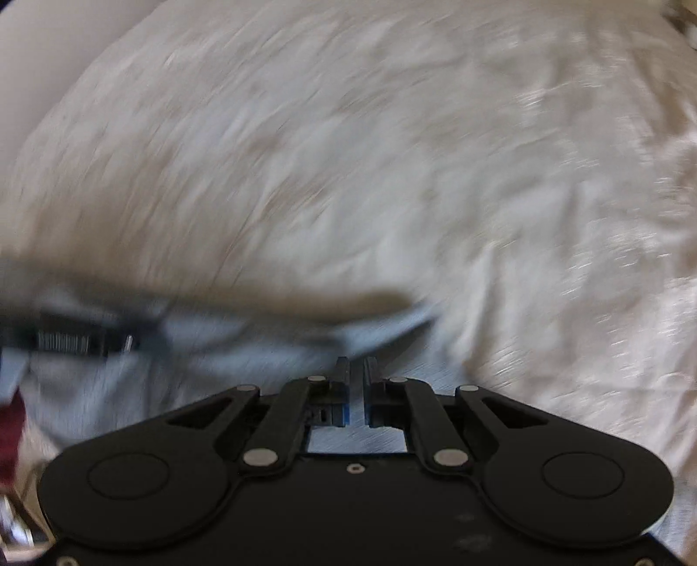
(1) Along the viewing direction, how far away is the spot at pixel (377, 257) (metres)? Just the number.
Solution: 0.186
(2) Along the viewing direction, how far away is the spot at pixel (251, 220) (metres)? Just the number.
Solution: 0.204
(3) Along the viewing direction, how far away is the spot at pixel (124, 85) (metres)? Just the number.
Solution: 0.325
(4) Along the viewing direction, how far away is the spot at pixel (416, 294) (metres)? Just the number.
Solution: 0.176
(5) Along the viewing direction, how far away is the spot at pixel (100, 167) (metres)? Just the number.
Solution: 0.256
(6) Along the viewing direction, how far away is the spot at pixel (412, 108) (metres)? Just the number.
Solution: 0.225
